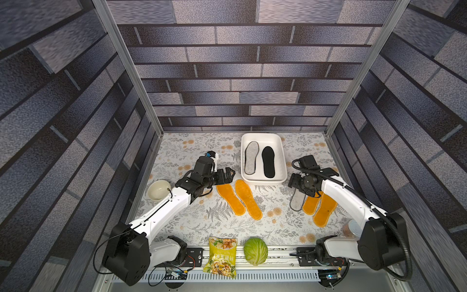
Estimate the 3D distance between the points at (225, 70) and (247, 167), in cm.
55.0
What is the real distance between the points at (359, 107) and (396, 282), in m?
0.807
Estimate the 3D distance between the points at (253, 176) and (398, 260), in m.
0.657
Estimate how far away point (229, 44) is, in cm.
84.3
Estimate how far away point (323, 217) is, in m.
0.857
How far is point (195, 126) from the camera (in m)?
1.248
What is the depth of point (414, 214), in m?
0.670
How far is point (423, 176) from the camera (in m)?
0.634
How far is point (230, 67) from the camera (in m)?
0.936
